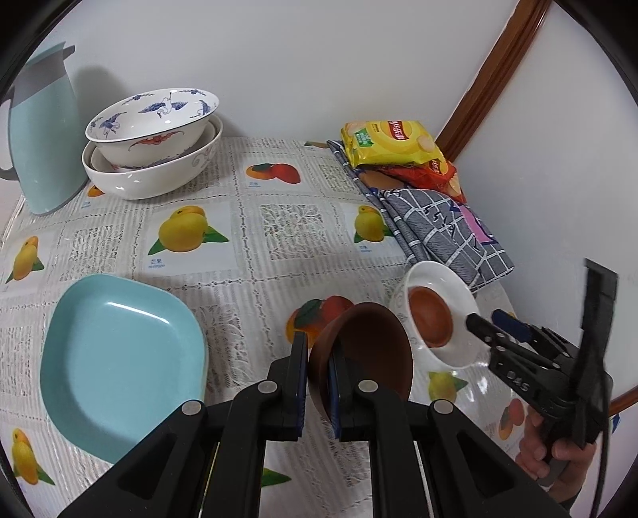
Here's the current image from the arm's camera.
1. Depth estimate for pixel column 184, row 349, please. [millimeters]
I'd estimate 164 millimeters.
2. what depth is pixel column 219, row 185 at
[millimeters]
It's 288 millimeters away.
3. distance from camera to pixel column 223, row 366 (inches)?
About 7.3 inches from the camera.
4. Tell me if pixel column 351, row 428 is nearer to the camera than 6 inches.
Yes.
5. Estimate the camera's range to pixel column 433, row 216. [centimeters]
Depth: 35.0 centimeters.
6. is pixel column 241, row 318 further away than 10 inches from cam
No.
